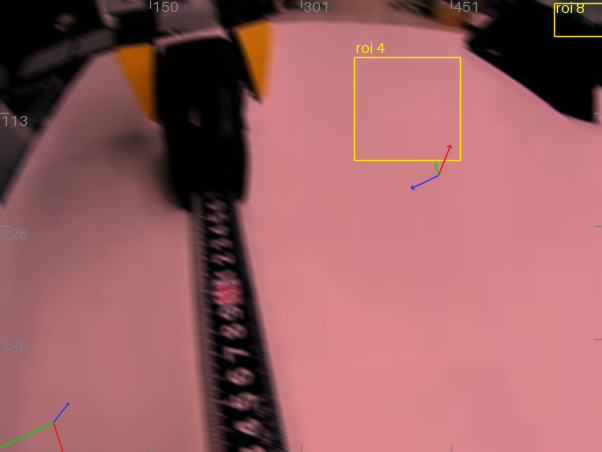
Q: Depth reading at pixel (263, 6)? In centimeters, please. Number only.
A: 20.2
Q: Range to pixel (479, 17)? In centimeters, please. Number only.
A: 386.1
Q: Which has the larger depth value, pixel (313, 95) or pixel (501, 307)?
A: pixel (313, 95)
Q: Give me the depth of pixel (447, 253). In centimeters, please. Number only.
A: 19.7
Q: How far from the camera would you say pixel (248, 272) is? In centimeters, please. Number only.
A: 17.1
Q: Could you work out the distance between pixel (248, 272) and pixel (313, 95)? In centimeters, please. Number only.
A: 21.9
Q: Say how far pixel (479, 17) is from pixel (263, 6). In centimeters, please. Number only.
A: 490.1
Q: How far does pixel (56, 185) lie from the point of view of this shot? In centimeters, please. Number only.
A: 24.3
